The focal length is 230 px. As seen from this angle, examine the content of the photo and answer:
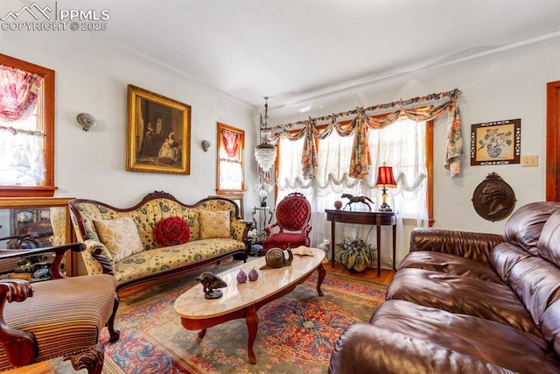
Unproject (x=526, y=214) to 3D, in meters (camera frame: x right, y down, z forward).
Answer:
(1.84, 0.20, 1.75)

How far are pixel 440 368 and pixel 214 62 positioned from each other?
11.3 feet

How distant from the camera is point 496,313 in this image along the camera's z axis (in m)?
1.23

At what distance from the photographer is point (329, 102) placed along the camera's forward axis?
13.0 ft

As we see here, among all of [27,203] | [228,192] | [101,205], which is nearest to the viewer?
[27,203]

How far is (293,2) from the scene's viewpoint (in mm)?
2037

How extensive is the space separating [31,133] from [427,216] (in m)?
4.46

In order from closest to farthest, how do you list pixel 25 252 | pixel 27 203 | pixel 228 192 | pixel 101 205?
pixel 25 252
pixel 27 203
pixel 101 205
pixel 228 192

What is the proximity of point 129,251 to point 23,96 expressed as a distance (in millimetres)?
1689

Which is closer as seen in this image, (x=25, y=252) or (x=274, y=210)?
(x=25, y=252)

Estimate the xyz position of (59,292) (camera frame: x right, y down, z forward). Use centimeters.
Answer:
(-124, 59, 131)

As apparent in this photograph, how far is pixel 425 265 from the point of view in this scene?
6.00ft

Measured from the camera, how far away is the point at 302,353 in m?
1.59

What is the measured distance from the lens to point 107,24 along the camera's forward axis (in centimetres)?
239

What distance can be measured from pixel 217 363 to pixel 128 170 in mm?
2382

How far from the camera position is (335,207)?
11.9 ft

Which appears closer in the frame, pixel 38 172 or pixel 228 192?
pixel 38 172

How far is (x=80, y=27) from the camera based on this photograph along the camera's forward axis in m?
2.39

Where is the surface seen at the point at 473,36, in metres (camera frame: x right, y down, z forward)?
(2.06, -1.60, 2.49)

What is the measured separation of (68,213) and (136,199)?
27.0 inches

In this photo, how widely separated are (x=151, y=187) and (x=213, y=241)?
1.09m

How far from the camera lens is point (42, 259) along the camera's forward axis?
212cm

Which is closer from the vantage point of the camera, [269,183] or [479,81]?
[479,81]
